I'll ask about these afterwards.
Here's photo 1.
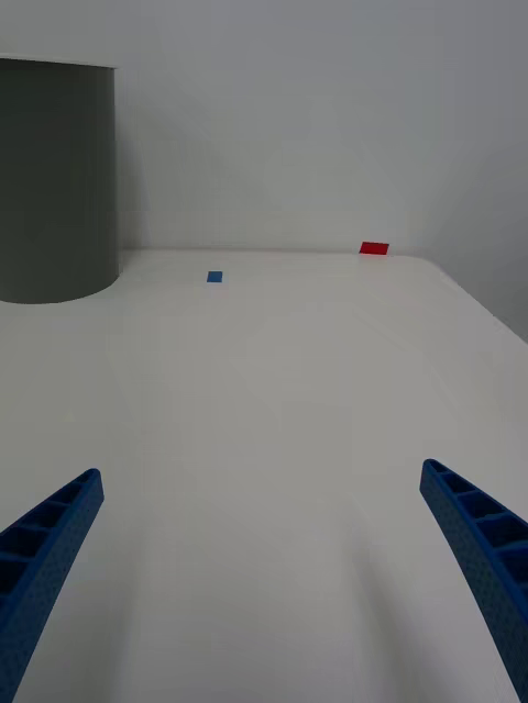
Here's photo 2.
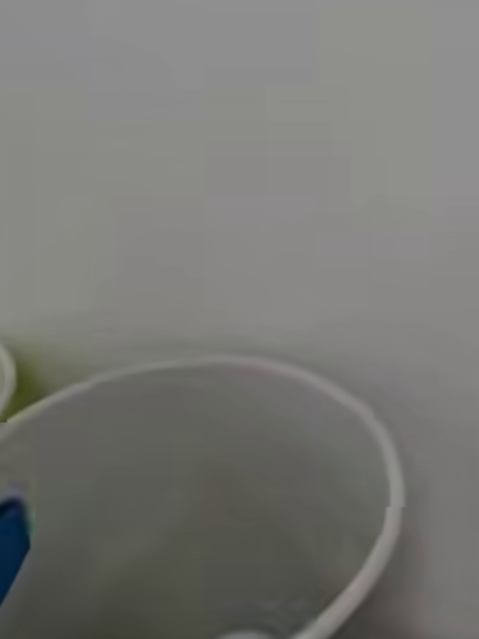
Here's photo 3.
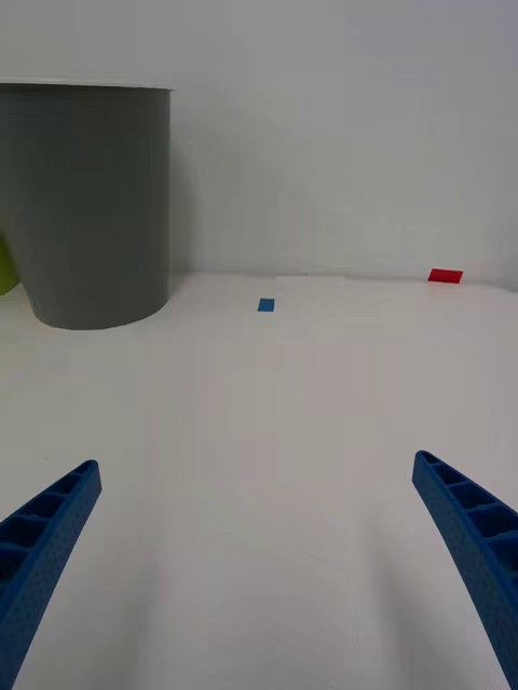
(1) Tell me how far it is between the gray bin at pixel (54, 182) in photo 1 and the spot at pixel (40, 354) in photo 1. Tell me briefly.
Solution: Best guess: 16.7 cm.
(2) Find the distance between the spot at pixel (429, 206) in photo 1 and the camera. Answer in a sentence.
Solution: It's 63.3 cm away.
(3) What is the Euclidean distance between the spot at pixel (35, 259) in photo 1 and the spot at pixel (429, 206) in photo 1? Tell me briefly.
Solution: Just about 53.2 cm.
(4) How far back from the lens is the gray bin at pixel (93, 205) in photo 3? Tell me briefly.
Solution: Around 38.5 cm.
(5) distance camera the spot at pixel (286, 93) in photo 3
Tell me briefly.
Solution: Estimated at 48.0 cm.
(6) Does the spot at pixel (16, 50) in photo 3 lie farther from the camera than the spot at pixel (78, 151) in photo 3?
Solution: yes
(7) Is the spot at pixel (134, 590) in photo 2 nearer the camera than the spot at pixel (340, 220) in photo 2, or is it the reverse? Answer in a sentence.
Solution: That would be the spot at pixel (340, 220) in photo 2.
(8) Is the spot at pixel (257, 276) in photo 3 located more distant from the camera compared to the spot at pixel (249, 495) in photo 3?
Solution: yes
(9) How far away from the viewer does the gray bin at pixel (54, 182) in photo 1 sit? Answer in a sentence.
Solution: The depth is 41.2 cm.
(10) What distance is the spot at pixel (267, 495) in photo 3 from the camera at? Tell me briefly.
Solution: Around 26.3 cm.
